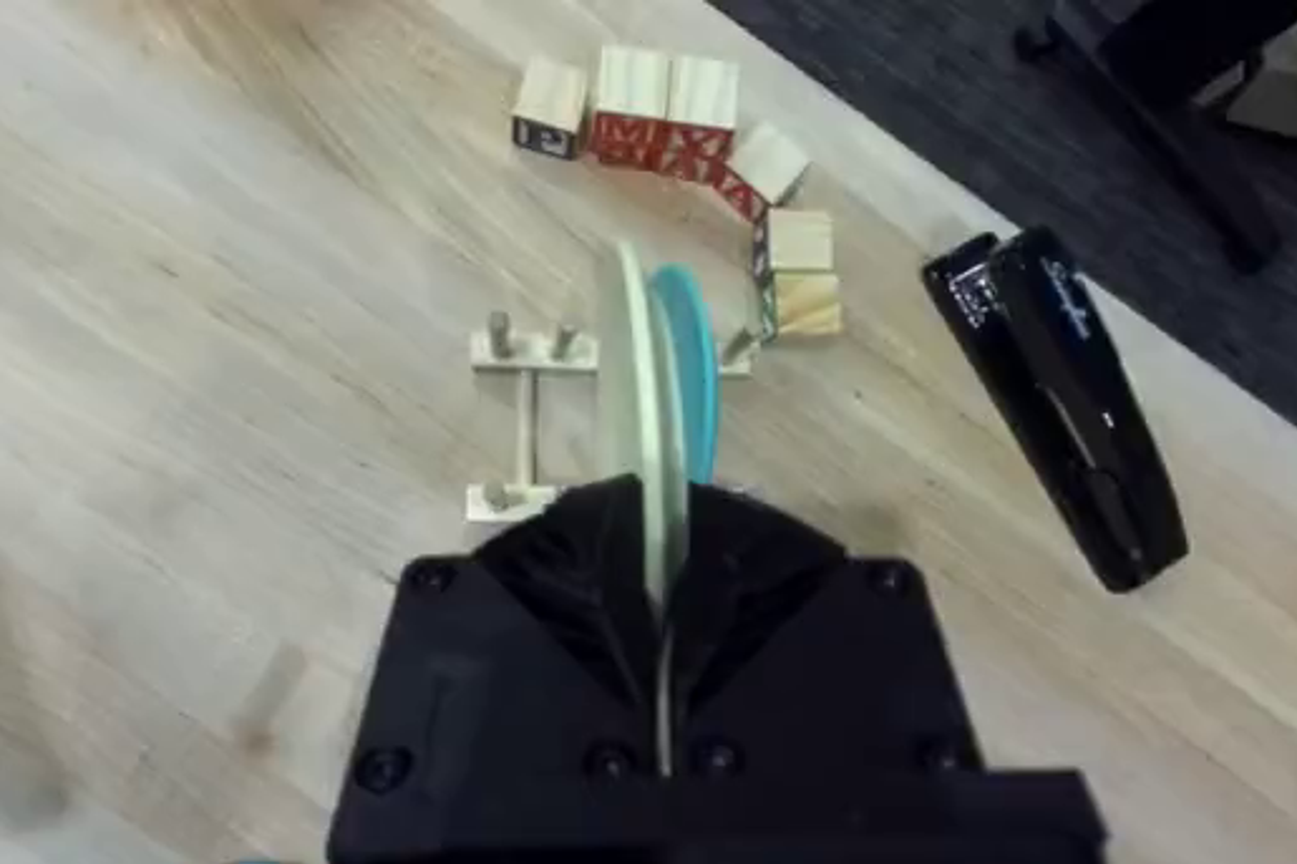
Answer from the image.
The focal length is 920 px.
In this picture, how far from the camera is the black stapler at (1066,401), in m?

0.416 m.

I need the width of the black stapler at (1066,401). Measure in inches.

2.4 in.

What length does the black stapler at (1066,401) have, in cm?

17.5 cm.

